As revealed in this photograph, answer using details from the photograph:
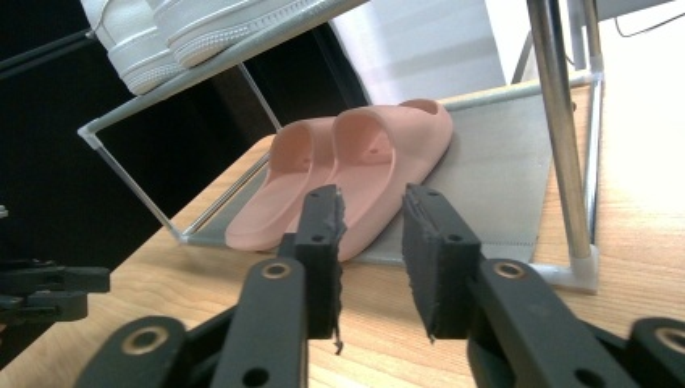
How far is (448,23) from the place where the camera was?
1.533 m

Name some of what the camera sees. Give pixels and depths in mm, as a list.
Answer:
- white sneakers (184, 28): 212 mm
- pink slippers (348, 173): 363 mm

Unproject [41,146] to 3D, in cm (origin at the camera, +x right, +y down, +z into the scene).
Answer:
(-88.1, -13.8, 102.3)

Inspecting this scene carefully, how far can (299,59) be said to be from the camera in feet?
5.162

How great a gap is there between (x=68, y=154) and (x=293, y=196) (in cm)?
105.5

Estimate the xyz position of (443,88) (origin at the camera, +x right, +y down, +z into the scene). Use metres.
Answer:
(0.502, -0.518, 1.726)

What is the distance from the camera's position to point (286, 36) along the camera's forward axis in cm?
18.9

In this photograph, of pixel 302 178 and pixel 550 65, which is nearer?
pixel 550 65

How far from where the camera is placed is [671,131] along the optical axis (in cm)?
25.8

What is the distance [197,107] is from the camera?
54.19 inches

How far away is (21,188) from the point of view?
3.281ft

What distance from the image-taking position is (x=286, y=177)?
43.2 centimetres

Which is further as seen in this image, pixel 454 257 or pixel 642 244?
pixel 642 244

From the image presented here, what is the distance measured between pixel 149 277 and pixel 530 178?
462 mm

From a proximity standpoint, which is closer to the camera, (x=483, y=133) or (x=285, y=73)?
(x=483, y=133)

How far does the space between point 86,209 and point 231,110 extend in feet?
2.144

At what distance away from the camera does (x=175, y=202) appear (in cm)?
128.2

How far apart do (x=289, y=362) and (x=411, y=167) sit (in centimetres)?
29.1
